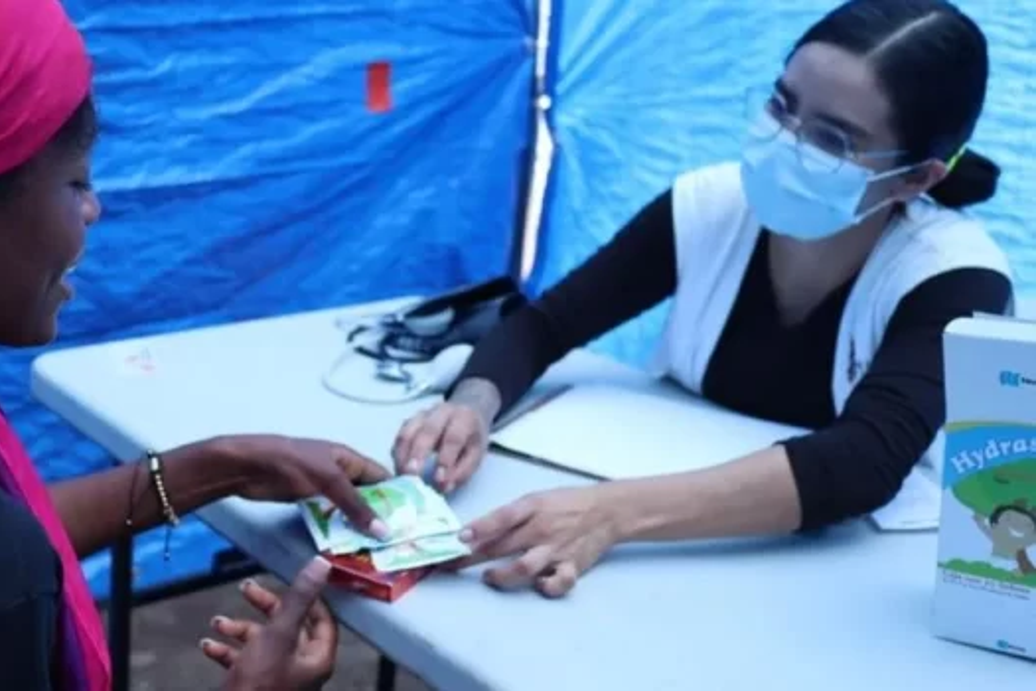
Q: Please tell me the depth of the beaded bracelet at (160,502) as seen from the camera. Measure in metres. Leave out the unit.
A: 1.79
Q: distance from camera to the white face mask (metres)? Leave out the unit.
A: 1.90
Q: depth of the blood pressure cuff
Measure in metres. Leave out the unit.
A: 2.19
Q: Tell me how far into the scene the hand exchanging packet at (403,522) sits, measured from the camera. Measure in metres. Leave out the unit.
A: 1.70
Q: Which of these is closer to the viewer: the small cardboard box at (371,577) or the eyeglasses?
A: small cardboard box
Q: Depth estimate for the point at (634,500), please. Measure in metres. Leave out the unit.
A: 1.71
